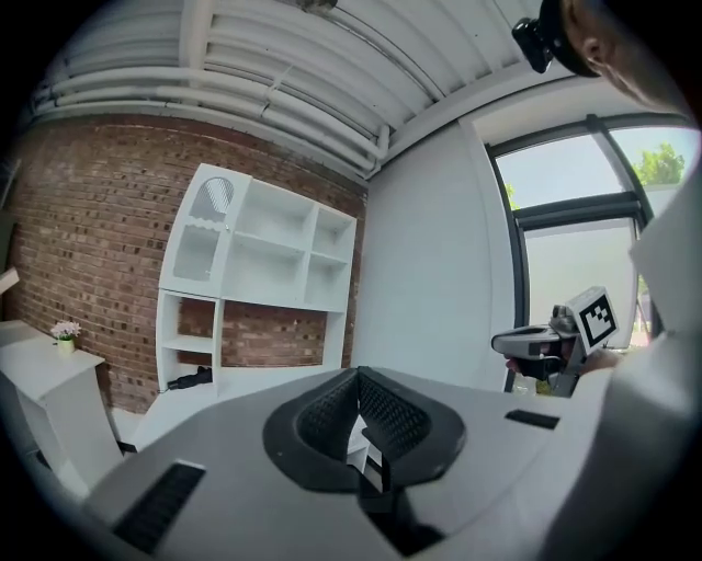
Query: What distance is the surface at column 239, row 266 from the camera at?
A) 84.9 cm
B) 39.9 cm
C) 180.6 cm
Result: A) 84.9 cm
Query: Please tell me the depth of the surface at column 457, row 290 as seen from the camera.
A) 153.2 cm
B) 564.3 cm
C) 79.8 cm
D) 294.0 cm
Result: C) 79.8 cm
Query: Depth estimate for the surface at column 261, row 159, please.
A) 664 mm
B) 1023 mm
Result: B) 1023 mm
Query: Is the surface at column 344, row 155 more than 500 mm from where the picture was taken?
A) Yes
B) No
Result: A) Yes
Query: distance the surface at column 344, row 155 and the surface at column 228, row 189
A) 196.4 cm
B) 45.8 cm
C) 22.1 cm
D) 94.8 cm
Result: D) 94.8 cm
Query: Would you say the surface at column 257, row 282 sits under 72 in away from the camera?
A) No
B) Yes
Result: B) Yes
